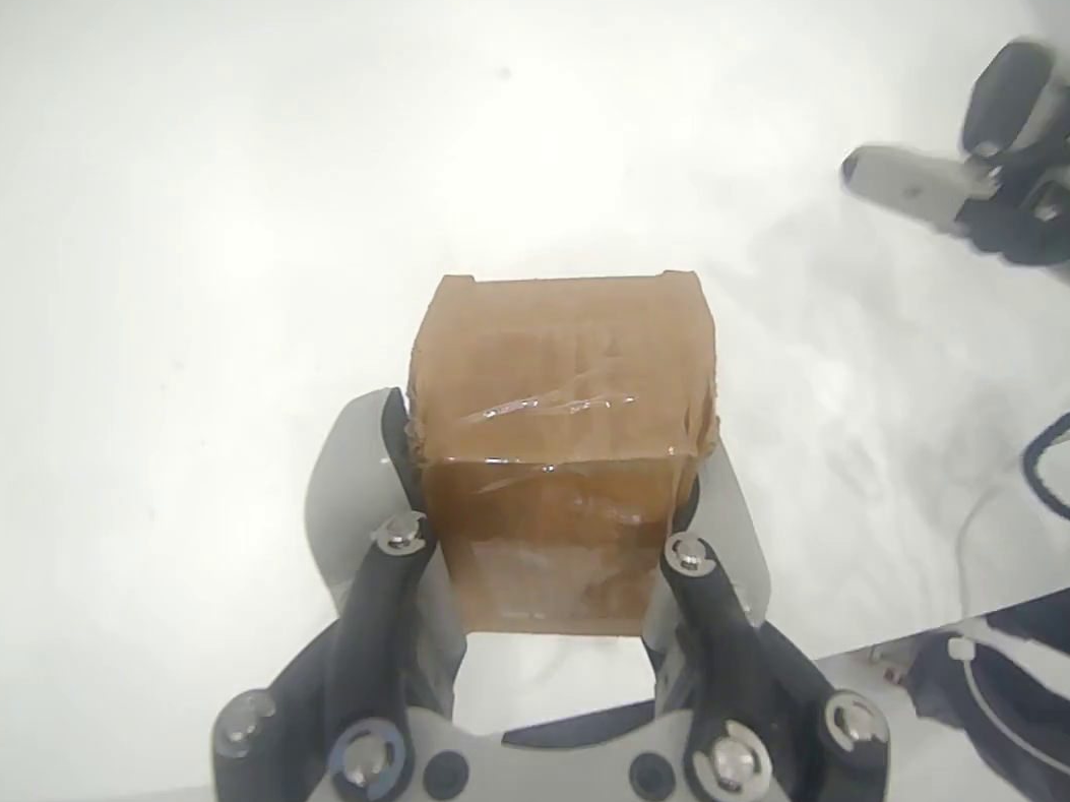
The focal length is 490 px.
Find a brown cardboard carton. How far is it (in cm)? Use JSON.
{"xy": [562, 405], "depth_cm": 10.3}
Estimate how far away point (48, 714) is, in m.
0.256
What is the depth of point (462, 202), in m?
0.311
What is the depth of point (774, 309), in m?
0.325
